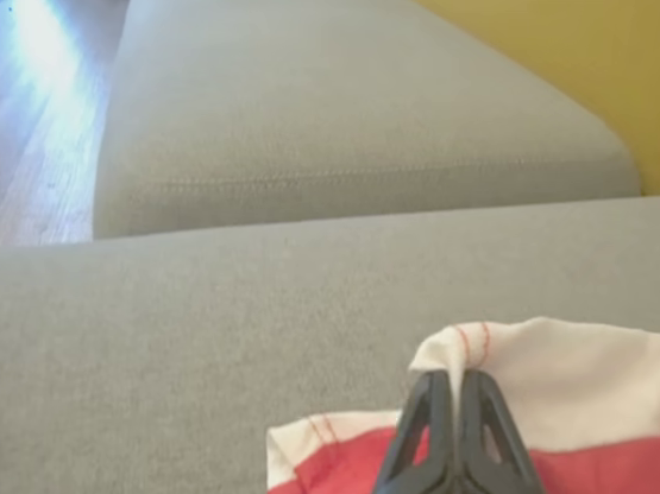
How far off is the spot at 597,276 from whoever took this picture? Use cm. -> 30.2
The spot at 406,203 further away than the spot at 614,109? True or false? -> False
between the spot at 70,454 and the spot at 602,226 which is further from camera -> spot at 602,226
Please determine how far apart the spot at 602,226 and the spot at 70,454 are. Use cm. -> 32.0
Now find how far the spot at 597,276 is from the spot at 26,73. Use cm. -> 205.2
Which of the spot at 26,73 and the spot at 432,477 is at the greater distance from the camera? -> spot at 26,73
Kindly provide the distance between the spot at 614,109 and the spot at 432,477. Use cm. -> 75.7
